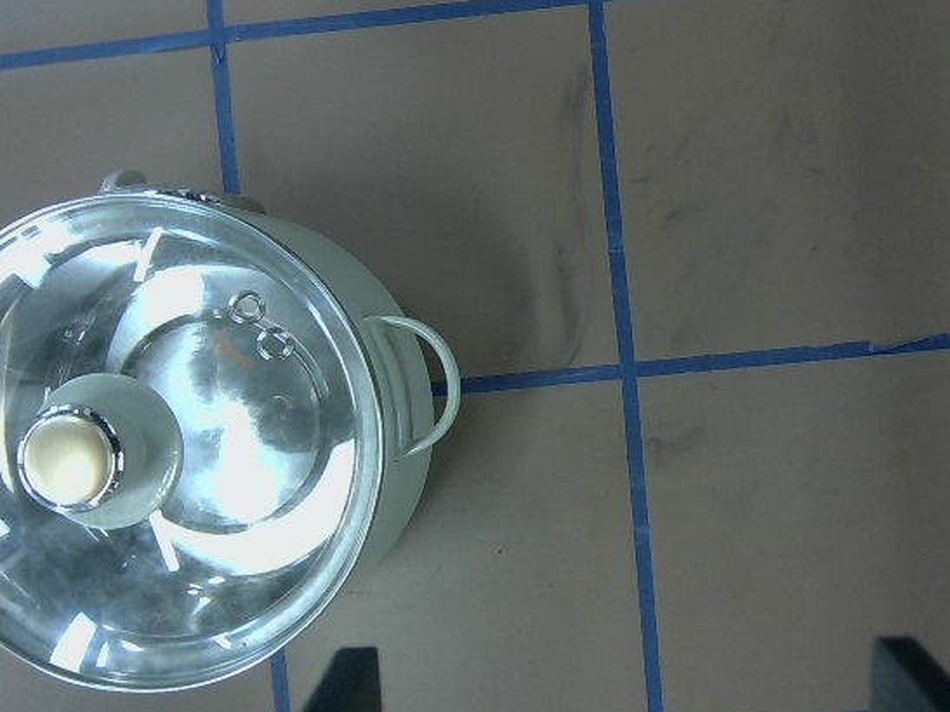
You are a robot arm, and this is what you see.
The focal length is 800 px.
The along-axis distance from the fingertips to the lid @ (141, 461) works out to 18.4 centimeters.
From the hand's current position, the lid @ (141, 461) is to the left.
